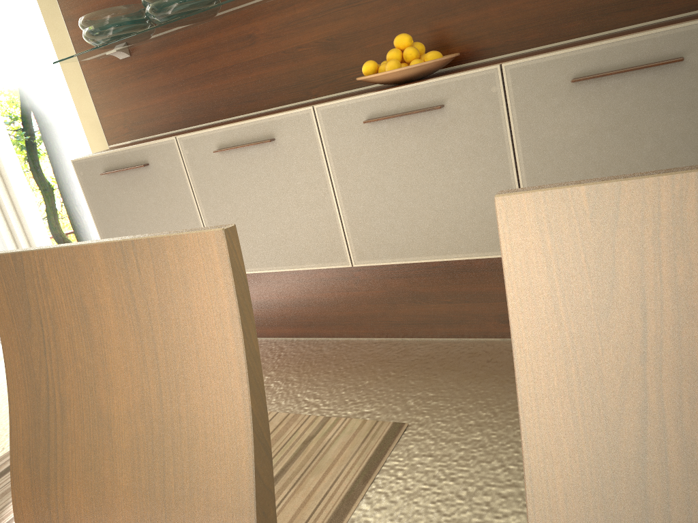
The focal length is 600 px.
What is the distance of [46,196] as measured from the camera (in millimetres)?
3519

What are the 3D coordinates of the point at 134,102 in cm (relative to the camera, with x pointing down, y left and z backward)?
(-72, 97, -275)

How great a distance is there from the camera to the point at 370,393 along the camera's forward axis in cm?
221

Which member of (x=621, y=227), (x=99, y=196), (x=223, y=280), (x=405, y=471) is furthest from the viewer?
(x=99, y=196)

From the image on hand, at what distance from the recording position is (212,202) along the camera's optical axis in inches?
90.9

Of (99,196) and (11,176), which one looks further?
(11,176)

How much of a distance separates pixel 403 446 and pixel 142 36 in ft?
5.96

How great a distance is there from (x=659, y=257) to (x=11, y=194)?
3.96 metres

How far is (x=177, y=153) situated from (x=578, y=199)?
2.11 metres

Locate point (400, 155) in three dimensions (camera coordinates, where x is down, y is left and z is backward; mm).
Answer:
(-333, -161, -1896)

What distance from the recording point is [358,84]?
7.34 feet

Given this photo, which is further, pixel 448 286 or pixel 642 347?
pixel 448 286

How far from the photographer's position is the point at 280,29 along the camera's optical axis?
7.53 ft

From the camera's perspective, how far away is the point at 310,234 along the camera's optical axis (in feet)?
7.09

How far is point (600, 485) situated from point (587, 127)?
4.66 feet

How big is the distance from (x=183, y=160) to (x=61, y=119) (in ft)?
4.43

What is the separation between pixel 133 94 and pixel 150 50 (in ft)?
0.78

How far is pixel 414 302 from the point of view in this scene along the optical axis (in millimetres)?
2482

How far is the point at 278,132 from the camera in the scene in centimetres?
206

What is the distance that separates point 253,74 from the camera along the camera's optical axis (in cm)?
242

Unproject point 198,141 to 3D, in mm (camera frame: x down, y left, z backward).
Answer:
(-441, 555, -2230)

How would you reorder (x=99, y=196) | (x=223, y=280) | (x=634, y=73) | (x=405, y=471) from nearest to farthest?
(x=223, y=280), (x=634, y=73), (x=405, y=471), (x=99, y=196)

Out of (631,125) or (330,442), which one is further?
(330,442)
